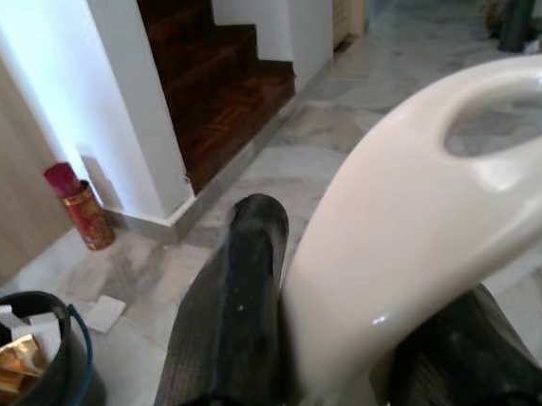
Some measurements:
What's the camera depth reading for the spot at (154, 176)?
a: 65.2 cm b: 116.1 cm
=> b
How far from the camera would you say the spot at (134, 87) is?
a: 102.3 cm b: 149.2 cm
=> a
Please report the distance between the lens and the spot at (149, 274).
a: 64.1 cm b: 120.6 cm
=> b
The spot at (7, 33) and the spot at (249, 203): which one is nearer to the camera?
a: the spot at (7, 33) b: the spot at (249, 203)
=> b
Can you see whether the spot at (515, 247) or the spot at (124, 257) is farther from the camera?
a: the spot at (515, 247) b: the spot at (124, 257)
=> b
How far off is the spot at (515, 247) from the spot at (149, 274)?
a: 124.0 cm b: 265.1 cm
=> a
